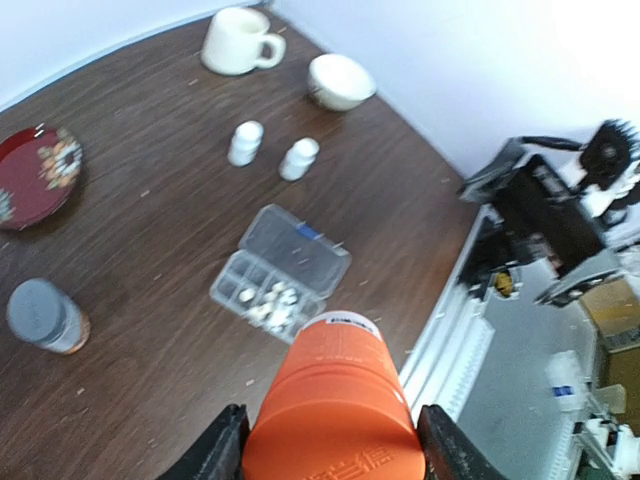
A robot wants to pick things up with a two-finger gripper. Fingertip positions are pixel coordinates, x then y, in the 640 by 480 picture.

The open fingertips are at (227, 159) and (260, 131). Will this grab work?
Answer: Yes

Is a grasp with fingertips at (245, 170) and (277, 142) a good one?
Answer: No

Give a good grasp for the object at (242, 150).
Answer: [[226, 139], [263, 151]]

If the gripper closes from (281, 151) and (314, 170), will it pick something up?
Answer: Yes

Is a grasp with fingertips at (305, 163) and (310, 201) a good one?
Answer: No

